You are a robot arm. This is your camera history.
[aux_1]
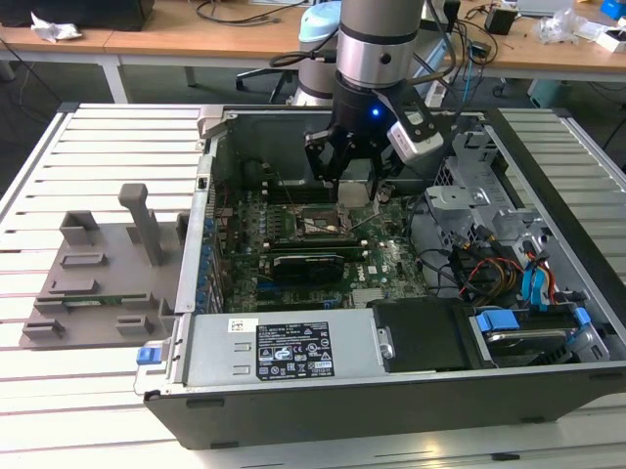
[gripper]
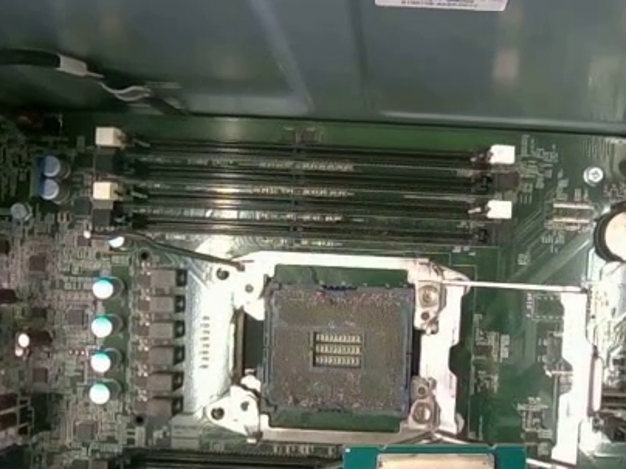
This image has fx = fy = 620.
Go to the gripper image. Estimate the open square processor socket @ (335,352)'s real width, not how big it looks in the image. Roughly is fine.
Around 8 cm, I'd say.
